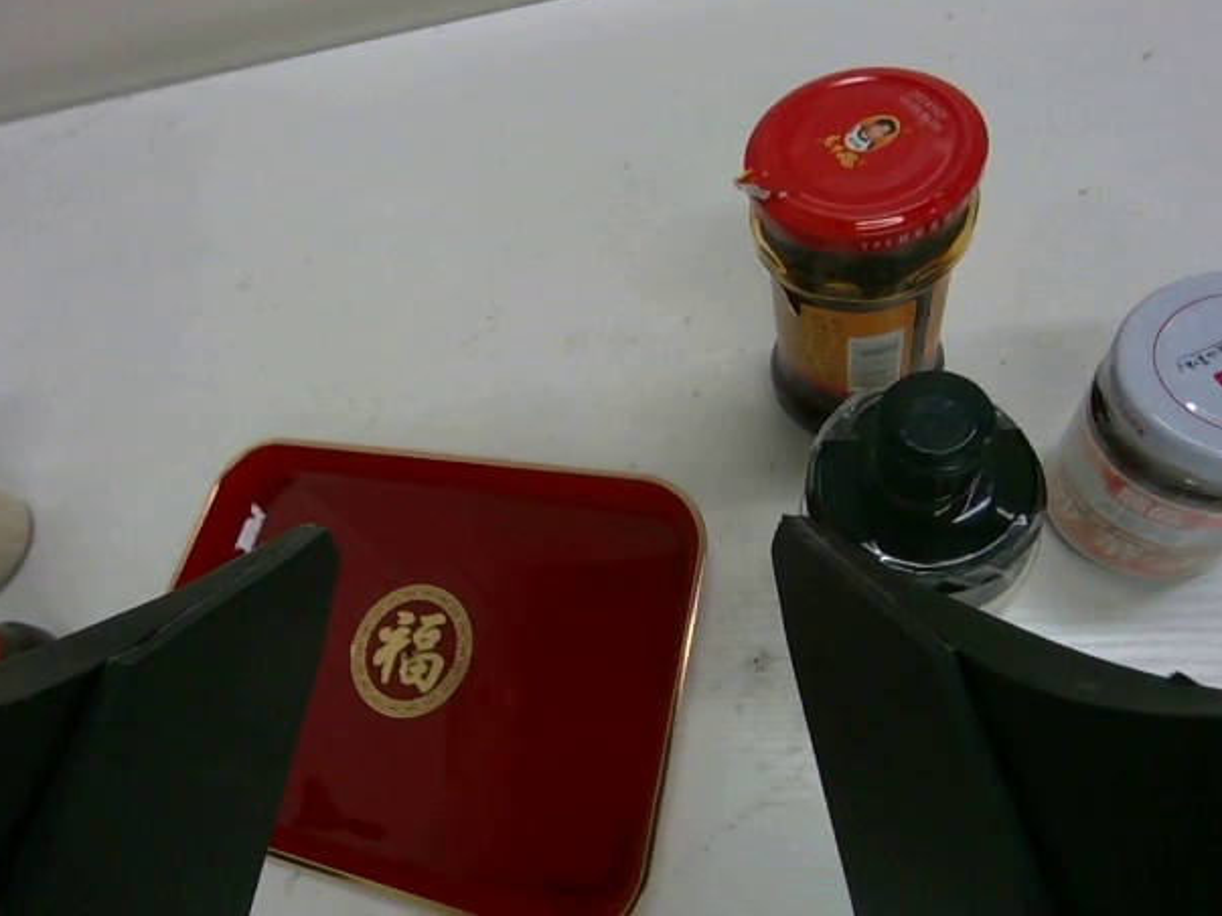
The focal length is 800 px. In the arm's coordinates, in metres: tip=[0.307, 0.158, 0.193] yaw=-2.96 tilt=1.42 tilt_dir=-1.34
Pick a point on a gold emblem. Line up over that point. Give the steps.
Gold emblem: at (410, 647)
Spot straight below the gripper: (703, 721)
Offset right in the picture ≈ -0.120 m
Offset up in the picture ≈ 0.036 m
Picture right, in the arm's axes = (cos(yaw), sin(yaw)) = (cos(-2.96), sin(-2.96)) = (-0.984, -0.181)
Picture up, in the arm's axes = (-sin(yaw), cos(yaw)) = (0.181, -0.984)
Move = offset right × picture right + offset up × picture up = -0.120 × (-0.984, -0.181) + 0.036 × (0.181, -0.984) = (0.125, -0.014) m
Target = tip + move = (0.307, 0.158) + (0.125, -0.014) = (0.432, 0.144) m
Distance to move = √(0.125² + (-0.014)²) = 0.126 m
Lined up before moving (within 0.02 m)? 0.126 ≥ 0.02, so no
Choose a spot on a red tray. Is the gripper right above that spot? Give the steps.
Red tray: at (479, 773)
Spot straight below the gripper: (703, 721)
Offset right in the picture ≈ -0.087 m
Offset up in the picture ≈ -0.015 m
Picture right, in the arm's axes = (cos(yaw), sin(yaw)) = (cos(-2.96), sin(-2.96)) = (-0.984, -0.181)
Picture up, in the arm's axes = (-sin(yaw), cos(yaw)) = (0.181, -0.984)
Move = offset right × picture right + offset up × picture up = -0.087 × (-0.984, -0.181) + (-0.015) × (0.181, -0.984) = (0.083, 0.031) m
Target = tip + move = (0.307, 0.158) + (0.083, 0.031) = (0.390, 0.189) m
Distance to move = √(0.083² + 0.031²) = 0.089 m
Lined up (within 0.02 m)? 0.089 ≥ 0.02, so no
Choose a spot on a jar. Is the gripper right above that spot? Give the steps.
Jar: at (862, 181)
Spot straight below the gripper: (703, 721)
Offset right in the picture ≈ 0.076 m
Offset up in the picture ≈ 0.109 m
Picture right, in the arm's axes = (cos(yaw), sin(yaw)) = (cos(-2.96), sin(-2.96)) = (-0.984, -0.181)
Picture up, in the arm's axes = (-sin(yaw), cos(yaw)) = (0.181, -0.984)
Move = offset right × picture right + offset up × picture up = 0.076 × (-0.984, -0.181) + 0.109 × (0.181, -0.984) = (-0.055, -0.121) m
Target = tip + move = (0.307, 0.158) + (-0.055, -0.121) = (0.252, 0.037) m
Distance to move = √((-0.055)² + (-0.121)²) = 0.133 m
Lined up (within 0.02 m)? 0.133 ≥ 0.02, so no
